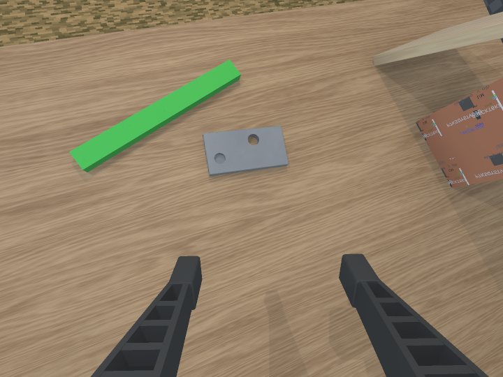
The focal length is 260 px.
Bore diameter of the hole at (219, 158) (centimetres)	1.2
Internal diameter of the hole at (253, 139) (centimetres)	1.3
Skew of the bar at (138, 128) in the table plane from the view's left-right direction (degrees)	38
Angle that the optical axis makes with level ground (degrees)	75
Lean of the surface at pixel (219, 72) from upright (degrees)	90
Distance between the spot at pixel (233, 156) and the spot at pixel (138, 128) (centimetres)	9.8
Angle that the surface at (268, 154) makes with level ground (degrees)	0
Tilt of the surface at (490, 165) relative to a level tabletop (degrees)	90
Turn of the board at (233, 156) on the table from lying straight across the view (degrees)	10
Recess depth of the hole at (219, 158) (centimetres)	0.4
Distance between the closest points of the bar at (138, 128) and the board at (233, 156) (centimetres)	3.2
